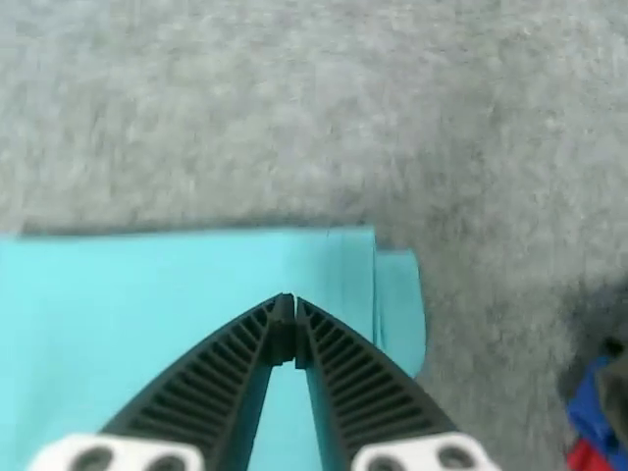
The distance from the camera to the spot at 606,380 is 163 millimetres.
The distance from the camera to the spot at 590,176 is 218 millimetres.
The distance from the camera to the spot at 118,97 is 214 millimetres.
The distance from the camera to the spot at 37,93 is 212 millimetres.
